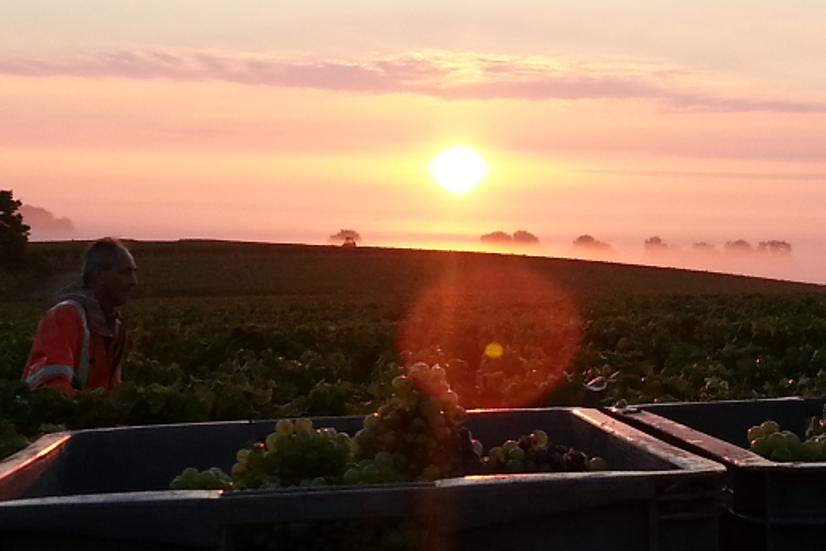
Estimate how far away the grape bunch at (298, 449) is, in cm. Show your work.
Opposite edges: (236, 455), (352, 448)
True size ≈ 29.9 cm
Size in pixels = √((352 - 236)² + (455 - 448)²) = 116 px
Focal length ≈ 1180 px
Depth = focal length × true size / size in pixels = 1180 × 29.9 / 116 = 304.2 cm
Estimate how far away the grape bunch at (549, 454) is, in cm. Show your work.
Opposite edges: (483, 464), (606, 461)
True size ≈ 33.3 cm
Size in pixels = √((606 - 483)² + (464 - 461)²) = 123 px
Depth = focal length × true size / size in pixels = 1180 × 33.3 / 123 = 319.5 cm
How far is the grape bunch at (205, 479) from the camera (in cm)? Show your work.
Opposite edges: (170, 483), (233, 483)
True size ≈ 16.5 cm
Size in pixels = 233 - 170 = 63 px
Depth = focal length × true size / size in pixels = 1180 × 16.5 / 63 = 309.0 cm
